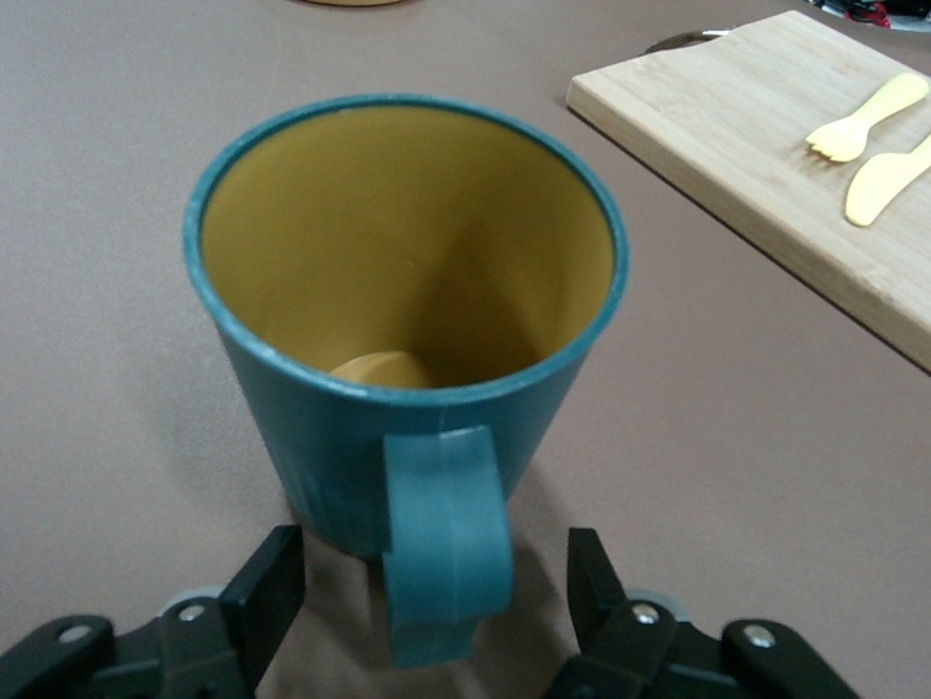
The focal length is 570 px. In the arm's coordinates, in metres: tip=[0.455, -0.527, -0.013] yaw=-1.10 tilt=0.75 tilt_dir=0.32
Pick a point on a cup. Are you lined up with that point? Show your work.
Cup: pixel (405, 258)
Going straight down, the gripper lands at: (434, 569)
Offset right in the image ≈ -0.013 m
Offset up in the image ≈ 0.073 m
Image right, in the arm's axes = (cos(yaw), sin(yaw)) = (cos(-1.10), sin(-1.10)) = (0.454, -0.891)
Image up, in the arm's axes = (-sin(yaw), cos(yaw)) = (0.891, 0.454)
Move = offset right × image right + offset up × image up = -0.013 × (0.454, -0.891) + 0.073 × (0.891, 0.454) = (0.059, 0.045) m
New position = tip + move = (0.455, -0.527) + (0.059, 0.045) = (0.514, -0.482) m
Length of the move = √(0.059² + 0.045²) = 0.074 m
Lined up (within 0.02 m)? 0.074 ≥ 0.02, so no
